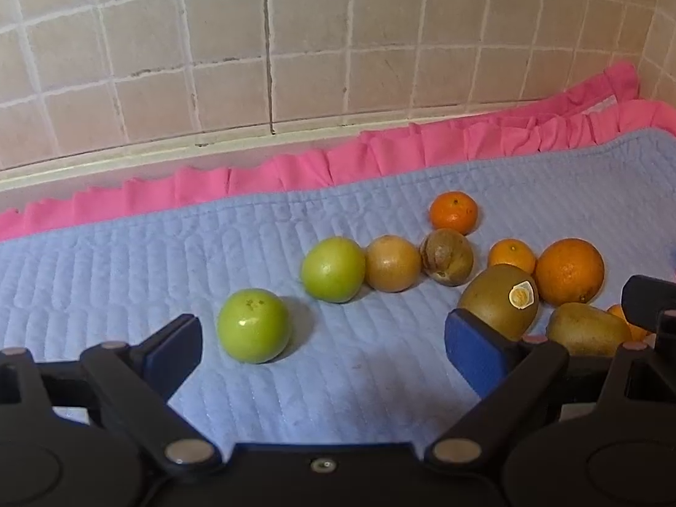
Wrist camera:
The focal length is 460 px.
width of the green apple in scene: 4.8 cm
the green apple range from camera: 27.3 cm
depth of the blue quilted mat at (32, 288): 30.5 cm
